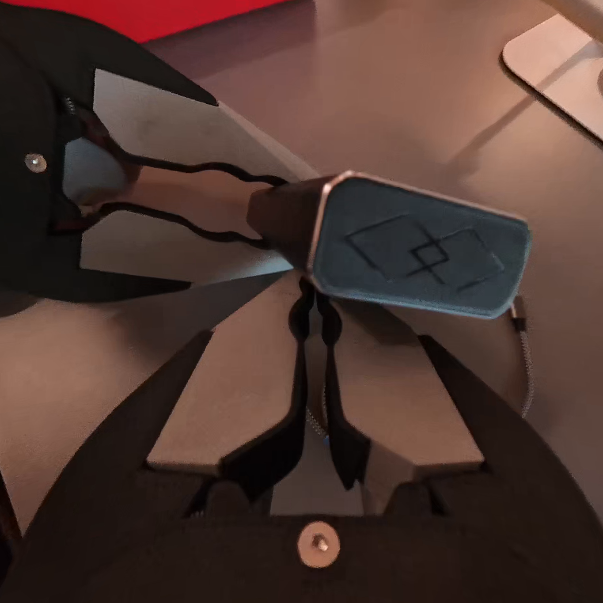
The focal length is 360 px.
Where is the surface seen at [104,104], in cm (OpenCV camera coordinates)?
(-6.7, -6.8, 12.5)

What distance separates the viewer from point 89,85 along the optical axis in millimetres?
123

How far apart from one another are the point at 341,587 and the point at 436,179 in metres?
0.27

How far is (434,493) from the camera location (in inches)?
2.33

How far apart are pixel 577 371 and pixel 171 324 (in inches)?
9.65

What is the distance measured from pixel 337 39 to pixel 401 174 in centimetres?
15.2

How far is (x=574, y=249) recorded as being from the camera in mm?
240

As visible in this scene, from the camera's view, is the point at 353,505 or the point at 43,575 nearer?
the point at 43,575

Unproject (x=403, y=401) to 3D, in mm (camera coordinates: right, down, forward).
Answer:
(22, 21, 76)

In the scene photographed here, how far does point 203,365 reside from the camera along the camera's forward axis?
8.6 centimetres

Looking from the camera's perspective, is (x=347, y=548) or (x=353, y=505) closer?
(x=347, y=548)

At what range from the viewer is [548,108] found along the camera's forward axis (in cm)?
28.9

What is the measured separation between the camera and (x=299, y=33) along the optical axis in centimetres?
31.2

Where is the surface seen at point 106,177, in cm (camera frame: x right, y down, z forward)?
(-8.3, -5.3, 15.6)

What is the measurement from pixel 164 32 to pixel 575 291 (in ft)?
1.21

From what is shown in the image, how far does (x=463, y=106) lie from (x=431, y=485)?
31.9 centimetres

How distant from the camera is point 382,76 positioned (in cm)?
29.6

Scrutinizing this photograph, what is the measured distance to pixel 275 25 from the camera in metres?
0.32

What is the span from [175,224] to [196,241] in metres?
0.01

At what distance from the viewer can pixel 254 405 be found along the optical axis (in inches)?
2.99

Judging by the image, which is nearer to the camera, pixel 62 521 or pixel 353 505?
pixel 62 521
